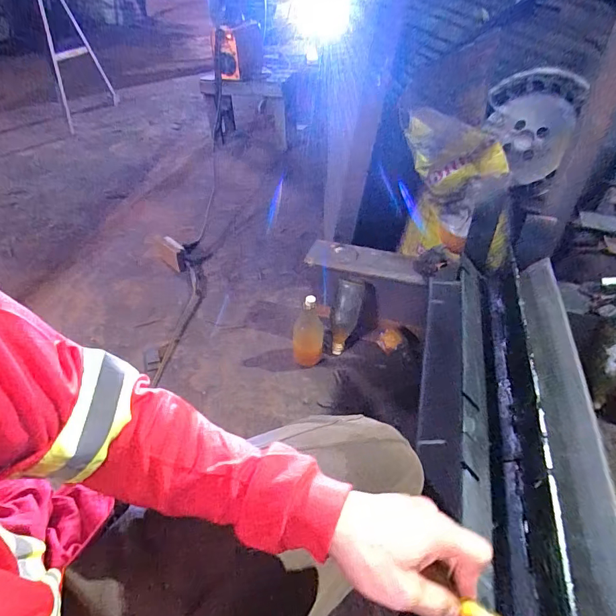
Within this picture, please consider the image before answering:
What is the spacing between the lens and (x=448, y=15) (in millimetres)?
1017

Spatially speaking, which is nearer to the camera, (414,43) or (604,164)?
(414,43)

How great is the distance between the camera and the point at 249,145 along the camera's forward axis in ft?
6.506

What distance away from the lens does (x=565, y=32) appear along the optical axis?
1.160m

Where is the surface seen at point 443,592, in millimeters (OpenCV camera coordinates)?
(97, 204, 291)

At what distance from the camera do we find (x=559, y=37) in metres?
1.161

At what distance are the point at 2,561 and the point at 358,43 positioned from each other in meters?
1.292

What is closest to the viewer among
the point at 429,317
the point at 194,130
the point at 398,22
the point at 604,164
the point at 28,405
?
the point at 28,405

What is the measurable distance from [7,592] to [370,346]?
0.829m

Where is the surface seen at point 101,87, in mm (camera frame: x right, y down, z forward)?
(-1209, -1292, 2378)

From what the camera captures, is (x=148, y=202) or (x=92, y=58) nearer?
(x=148, y=202)

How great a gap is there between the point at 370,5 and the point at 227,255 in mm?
742

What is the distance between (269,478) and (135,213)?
1371 millimetres

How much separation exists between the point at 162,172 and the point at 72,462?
1.575m

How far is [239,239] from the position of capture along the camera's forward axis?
1353 millimetres

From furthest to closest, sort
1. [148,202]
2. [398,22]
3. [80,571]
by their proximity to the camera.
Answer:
[148,202] > [398,22] > [80,571]

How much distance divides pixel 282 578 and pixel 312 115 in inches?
75.34

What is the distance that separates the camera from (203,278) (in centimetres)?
118.2

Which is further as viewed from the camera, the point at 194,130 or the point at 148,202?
the point at 194,130

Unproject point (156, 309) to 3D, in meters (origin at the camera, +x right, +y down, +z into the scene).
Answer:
(-0.411, 0.005, 1.097)

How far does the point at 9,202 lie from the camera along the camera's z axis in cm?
162.7

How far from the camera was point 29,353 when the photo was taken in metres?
0.250

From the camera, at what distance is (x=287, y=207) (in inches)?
57.60
